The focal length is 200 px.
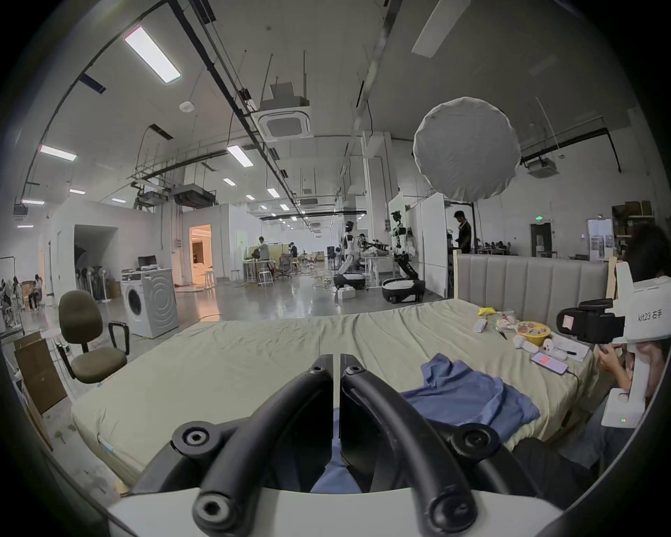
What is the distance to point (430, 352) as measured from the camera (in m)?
0.700

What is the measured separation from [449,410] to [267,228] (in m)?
8.086

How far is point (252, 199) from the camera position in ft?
25.010

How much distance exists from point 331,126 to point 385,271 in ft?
16.768

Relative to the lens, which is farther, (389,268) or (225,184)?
(225,184)

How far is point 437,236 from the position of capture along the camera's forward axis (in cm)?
306.6

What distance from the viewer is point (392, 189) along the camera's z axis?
619.9 cm

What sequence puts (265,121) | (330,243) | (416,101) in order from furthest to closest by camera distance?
(330,243)
(416,101)
(265,121)

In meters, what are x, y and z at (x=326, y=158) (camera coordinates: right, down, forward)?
(-0.380, -4.614, 7.473)

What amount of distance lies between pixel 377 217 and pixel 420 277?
2.973 meters

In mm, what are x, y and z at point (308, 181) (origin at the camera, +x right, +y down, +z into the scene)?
(-1193, -3885, 8226)

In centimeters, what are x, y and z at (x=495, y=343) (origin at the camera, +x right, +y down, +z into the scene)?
(69.5, 32.5, 64.4)

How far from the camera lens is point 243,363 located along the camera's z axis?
69.3 centimetres

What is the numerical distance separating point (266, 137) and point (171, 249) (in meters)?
5.619

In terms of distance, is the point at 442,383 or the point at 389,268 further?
the point at 389,268

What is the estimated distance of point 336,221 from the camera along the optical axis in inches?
307.23

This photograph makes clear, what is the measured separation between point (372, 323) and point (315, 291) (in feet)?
12.013

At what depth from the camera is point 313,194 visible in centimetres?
828.0

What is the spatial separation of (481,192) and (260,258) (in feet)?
20.277

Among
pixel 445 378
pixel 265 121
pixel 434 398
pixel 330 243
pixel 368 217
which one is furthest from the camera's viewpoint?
pixel 330 243

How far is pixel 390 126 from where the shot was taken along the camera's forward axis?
5.476 meters

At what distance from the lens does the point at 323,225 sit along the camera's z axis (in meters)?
7.769

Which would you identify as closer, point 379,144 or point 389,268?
point 379,144
